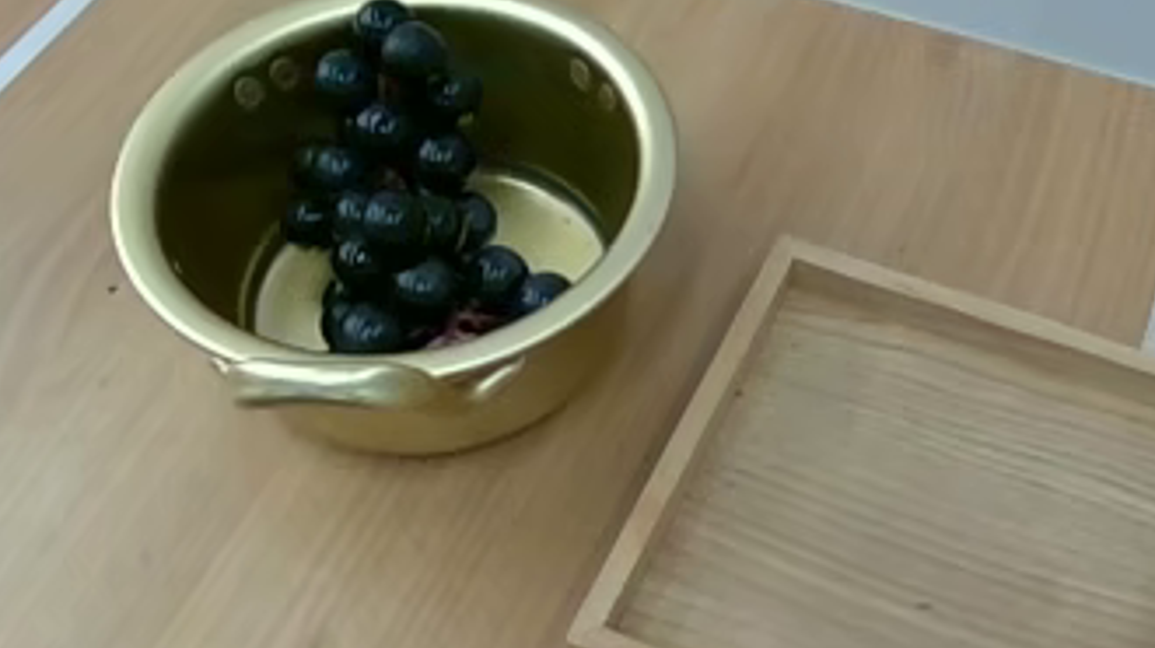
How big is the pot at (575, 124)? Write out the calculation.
Real size: about 15.9 cm
Edges: (250, 25), (579, 388)
Size in the image = sqrt((579 - 250)^2 + (388 - 25)^2) = 490 px
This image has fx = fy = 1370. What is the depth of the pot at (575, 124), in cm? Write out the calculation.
Depth = focal length * real size / size in the image = 1370 * 15.9 / 490 = 44.5 cm
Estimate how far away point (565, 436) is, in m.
0.44
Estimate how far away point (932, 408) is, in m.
0.43
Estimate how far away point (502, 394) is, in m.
0.40
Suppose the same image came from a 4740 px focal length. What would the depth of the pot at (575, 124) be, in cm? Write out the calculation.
Depth = focal length * real size / size in the image = 4740 * 15.9 / 490 = 153.8 cm
